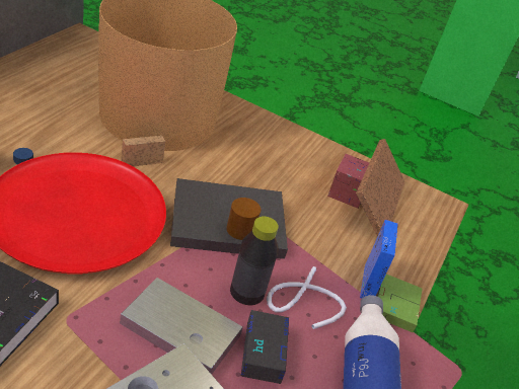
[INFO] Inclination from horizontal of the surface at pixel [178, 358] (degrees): 0
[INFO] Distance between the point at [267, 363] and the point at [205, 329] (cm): 8.7
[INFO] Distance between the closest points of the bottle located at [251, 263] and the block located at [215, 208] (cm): 4.5
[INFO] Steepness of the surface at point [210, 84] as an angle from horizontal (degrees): 88
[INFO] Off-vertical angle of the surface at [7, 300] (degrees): 90
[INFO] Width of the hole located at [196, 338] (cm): 1.6
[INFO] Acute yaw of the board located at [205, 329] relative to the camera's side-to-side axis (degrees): 29
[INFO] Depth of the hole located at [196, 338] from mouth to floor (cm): 0.5
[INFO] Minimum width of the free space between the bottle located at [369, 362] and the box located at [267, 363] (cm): 6.9
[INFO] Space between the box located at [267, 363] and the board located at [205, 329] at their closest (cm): 0.7
